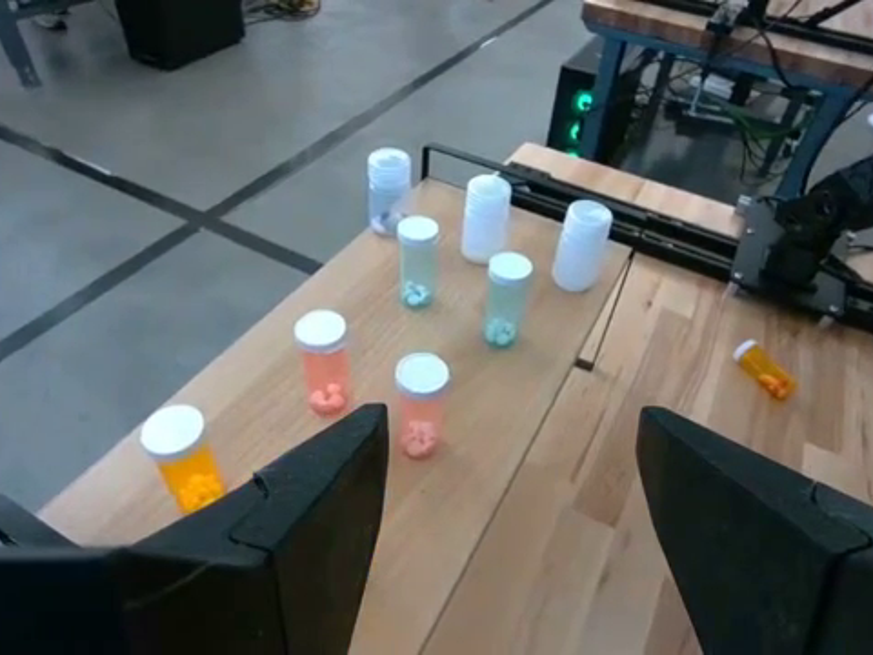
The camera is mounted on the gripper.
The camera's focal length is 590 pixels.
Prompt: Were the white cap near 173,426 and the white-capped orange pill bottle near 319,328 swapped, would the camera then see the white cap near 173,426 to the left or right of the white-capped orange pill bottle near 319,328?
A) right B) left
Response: A) right

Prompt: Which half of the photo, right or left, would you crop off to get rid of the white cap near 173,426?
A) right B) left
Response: B) left

